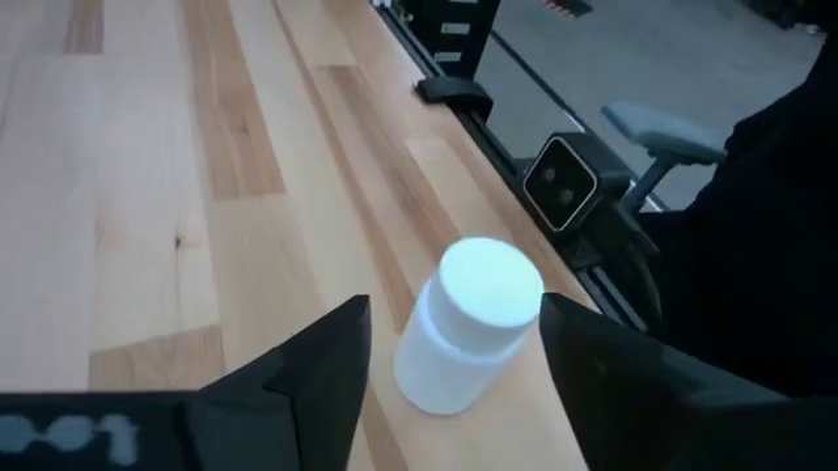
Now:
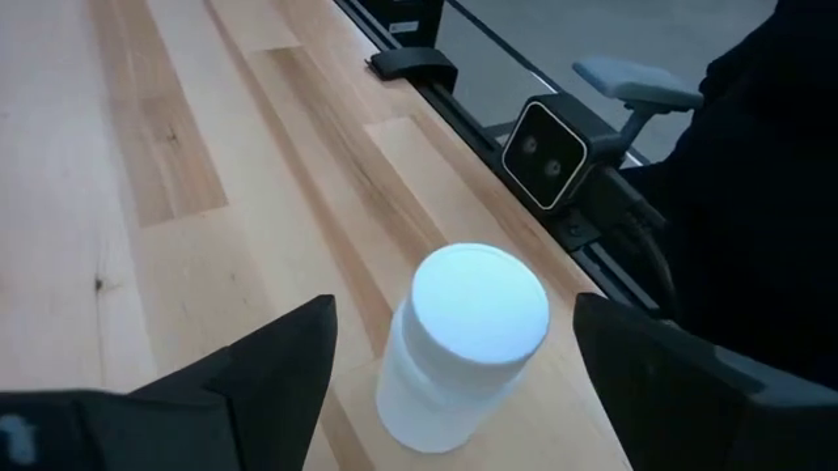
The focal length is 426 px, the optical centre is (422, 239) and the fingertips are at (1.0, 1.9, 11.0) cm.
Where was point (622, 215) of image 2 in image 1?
[623, 242]
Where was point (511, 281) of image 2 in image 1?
[515, 270]
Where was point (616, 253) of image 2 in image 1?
[615, 277]
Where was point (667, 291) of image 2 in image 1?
[655, 313]
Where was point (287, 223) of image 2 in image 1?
[333, 214]
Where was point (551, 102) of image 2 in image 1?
[572, 139]
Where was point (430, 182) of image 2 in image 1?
[456, 195]
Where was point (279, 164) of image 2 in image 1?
[330, 164]
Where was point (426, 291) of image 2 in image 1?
[449, 267]
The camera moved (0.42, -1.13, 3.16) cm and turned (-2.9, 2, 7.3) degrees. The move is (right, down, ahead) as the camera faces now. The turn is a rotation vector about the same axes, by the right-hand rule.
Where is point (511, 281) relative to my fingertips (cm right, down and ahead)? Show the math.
Same point in image 1: (515, 270)
Lens distortion: small
With the camera's turn undone = (515, 270) rotated by (2.9, -2, -7.3) degrees = (501, 237)
Parallax in y = 237 - 281 = -44 px
Pixels from centre = 237 - 239 = -2 px
Depth = (focal length * move down - pixels from centre * move ahead) / parallax = (426 * (-1.13) - (-2) * 3.16) / (-44) = (-481.38 - (-6.32)) / (-44) = -475.06 / (-44) = 10.8 cm
Right of the camera = (x - centre x) * depth / focal length = (511 - 422) * 10.8 / 426 = 2.3 cm
Down from the camera = (y - centre y) * depth / focal length = (281 - 239) * 10.8 / 426 = 1.1 cm
From the fingertips = (right, down, depth) - fingertips = (2.3, 1.1, 10.8) - (1.0, 1.9, 11.0) = (1.3, -0.8, -0.2) cm
Is that point where the fingertips would close? yes
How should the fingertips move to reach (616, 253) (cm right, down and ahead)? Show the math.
Same point in image 1: (615, 277)
Lens distortion: small
With the camera's turn undone = (615, 277) rotated by (2.9, -2, -7.3) degrees = (599, 232)
Parallax in y = 232 - 253 = -21 px
Pixels from centre = 232 - 239 = -7 px
Depth = (focal length * move down - pixels from centre * move ahead) / parallax = (426 * (-1.13) - (-7) * 3.16) / (-21) = (-481.38 - (-22.12)) / (-21) = -459.26 / (-21) = 21.9 cm
Right of the camera = (x - centre x) * depth / focal length = (616 - 422) * 21.9 / 426 = 10.0 cm
Down from the camera = (y - centre y) * depth / focal length = (253 - 239) * 21.9 / 426 = 0.7 cm
From the fingertips = (right, down, depth) - fingertips = (10.0, 0.7, 21.9) - (1.0, 1.9, 11.0) = (9.0, -1.2, 10.9) cm
Is that point where the fingertips would close? no
